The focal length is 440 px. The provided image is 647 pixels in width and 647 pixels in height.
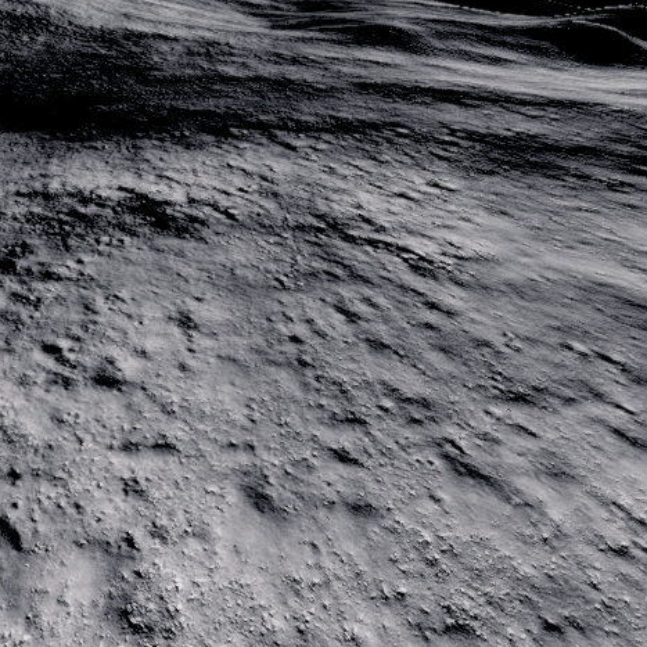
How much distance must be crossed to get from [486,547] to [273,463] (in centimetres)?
397

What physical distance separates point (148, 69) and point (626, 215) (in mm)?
48813

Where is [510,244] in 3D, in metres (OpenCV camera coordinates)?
(7.79, -3.40, 19.48)

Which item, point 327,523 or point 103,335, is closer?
point 327,523

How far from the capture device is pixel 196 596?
676 cm

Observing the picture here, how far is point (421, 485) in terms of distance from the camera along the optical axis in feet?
29.4

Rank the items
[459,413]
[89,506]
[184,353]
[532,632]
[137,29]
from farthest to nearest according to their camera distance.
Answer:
1. [137,29]
2. [184,353]
3. [459,413]
4. [89,506]
5. [532,632]

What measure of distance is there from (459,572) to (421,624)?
3.60 feet

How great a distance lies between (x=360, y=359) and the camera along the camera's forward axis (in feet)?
39.6

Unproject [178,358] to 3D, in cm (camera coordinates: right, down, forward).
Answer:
(-387, 90, 1144)

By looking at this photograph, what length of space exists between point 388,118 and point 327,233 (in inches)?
944

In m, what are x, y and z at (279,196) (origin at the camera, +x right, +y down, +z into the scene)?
(-2.37, -6.67, 22.58)

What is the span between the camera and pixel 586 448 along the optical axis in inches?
405

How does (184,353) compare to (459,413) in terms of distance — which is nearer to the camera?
(459,413)

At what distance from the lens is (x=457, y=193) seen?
81.1 ft

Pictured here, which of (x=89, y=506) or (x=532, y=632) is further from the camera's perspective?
(x=89, y=506)

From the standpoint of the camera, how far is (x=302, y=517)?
319 inches

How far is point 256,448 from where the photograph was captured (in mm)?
9247

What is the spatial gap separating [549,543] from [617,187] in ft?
84.6

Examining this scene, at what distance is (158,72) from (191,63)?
6.41 m

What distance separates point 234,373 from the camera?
11.1 m

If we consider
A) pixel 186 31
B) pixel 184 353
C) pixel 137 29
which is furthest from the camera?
pixel 186 31

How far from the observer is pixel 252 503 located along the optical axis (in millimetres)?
8193
